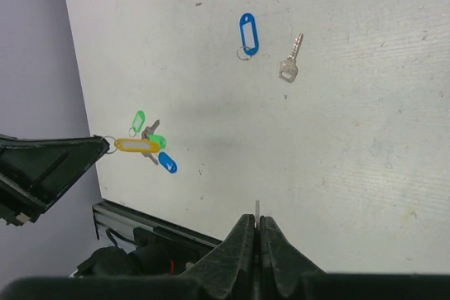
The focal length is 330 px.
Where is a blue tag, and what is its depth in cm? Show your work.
Position in the image: (246, 23)
Edges: (246, 13), (252, 56)
Size in pixels = sqrt((252 - 246)^2 + (56 - 13)^2) = 43 px
Physical size ≈ 5.0 cm
Distance from the camera = focal length * physical size / size in pixels = 330 * 5.0 / 43 = 38.4 cm
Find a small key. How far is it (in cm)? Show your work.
Position in the image: (287, 73)
Edges: (284, 80), (300, 33)
Size in pixels = sqrt((300 - 284)^2 + (80 - 33)^2) = 50 px
Physical size ≈ 5.3 cm
Distance from the camera = focal length * physical size / size in pixels = 330 * 5.3 / 50 = 35.0 cm
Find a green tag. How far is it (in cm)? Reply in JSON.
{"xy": [157, 139], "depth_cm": 56.2}
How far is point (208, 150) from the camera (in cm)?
48.9
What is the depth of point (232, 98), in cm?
43.4
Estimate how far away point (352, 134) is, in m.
0.342
